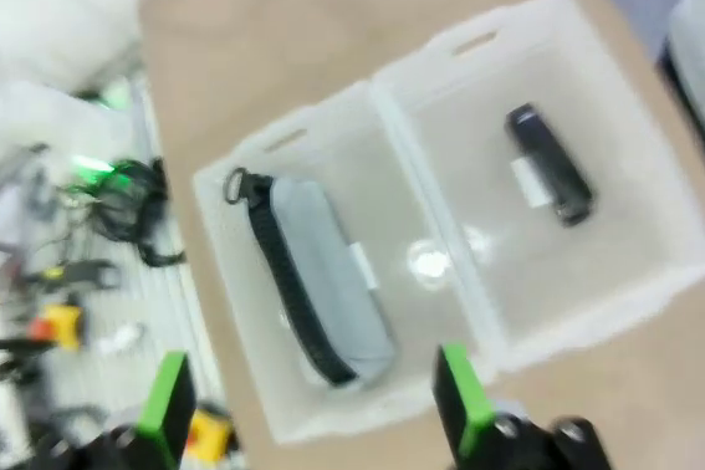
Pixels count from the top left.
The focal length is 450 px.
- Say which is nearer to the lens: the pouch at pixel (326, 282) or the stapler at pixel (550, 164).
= stapler
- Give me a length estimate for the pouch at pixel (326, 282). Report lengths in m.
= 0.215
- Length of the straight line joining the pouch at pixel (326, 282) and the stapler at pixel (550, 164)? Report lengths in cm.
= 23.8
